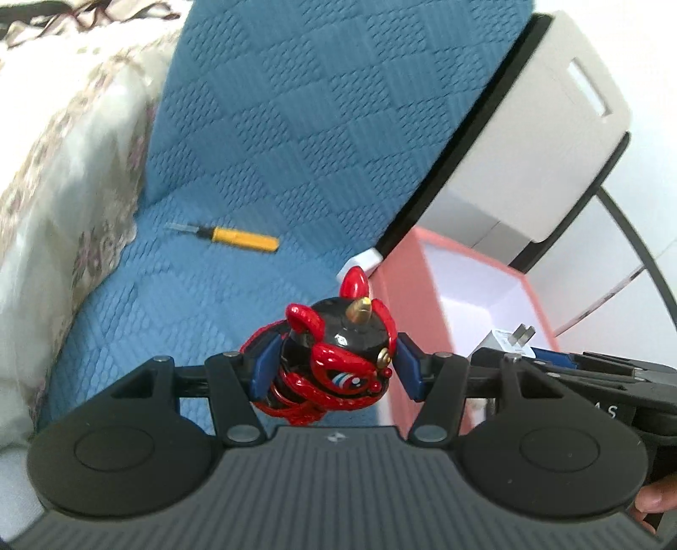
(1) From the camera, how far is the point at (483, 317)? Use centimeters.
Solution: 59.7cm.
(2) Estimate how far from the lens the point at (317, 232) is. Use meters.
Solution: 0.483m.
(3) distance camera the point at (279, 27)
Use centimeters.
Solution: 28.5cm.
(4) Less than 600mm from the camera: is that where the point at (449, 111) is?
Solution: Yes.
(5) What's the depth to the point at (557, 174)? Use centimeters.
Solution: 42.9cm.
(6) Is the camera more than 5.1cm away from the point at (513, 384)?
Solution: Yes.
